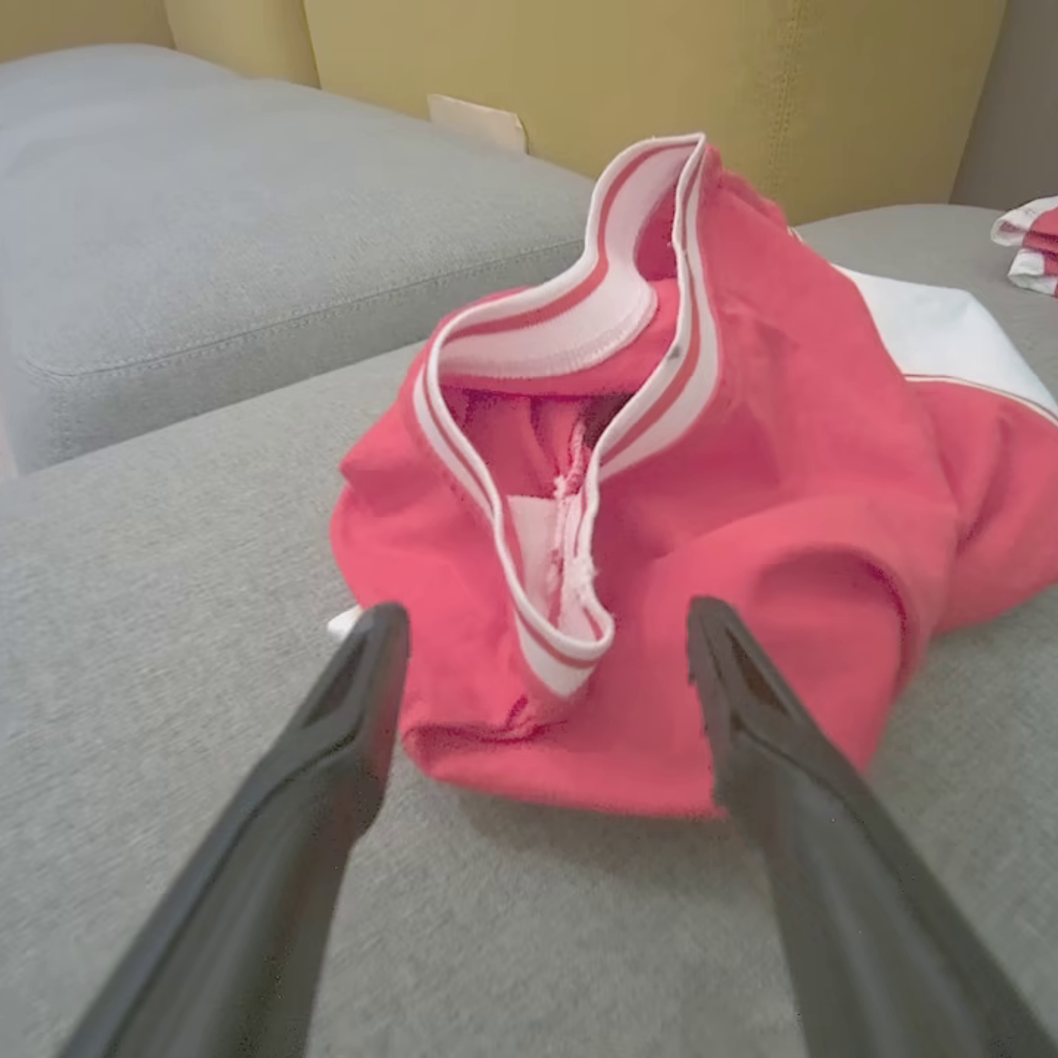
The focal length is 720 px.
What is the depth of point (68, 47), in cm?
202.4
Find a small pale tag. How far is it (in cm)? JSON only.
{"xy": [488, 122], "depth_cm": 89.0}
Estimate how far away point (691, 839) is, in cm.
15.5
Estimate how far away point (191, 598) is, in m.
0.216
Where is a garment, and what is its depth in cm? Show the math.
Location: (657, 443)
Endpoints: (479, 302), (882, 730)
Size in the image = √((882 − 479)² + (730 − 302)²) = 588 px
Physical size ≈ 12.1 cm
Distance from the camera = focal length × physical size ÷ size in the image = 720 × 12.1 ÷ 588 = 14.8 cm
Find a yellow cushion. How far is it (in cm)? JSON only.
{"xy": [828, 85], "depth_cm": 57.4}
